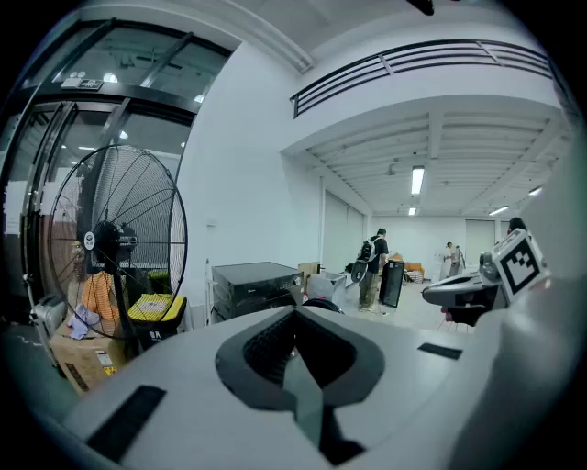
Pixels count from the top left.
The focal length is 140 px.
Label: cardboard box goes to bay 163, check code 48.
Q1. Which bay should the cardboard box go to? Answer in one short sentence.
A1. The cardboard box should go to bay 163.

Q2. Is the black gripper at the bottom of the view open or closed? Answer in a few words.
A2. It looks partly open.

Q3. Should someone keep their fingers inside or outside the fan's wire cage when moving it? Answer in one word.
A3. Outside

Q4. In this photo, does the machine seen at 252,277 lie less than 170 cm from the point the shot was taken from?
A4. Yes.

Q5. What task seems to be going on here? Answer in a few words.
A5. No clear task; gripper holding nothing

